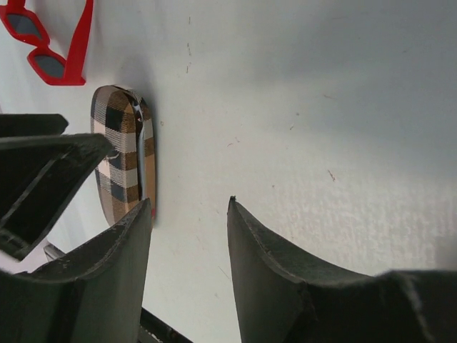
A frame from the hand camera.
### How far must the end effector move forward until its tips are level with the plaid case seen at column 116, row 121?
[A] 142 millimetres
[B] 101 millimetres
B

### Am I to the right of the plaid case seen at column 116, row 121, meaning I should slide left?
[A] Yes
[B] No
A

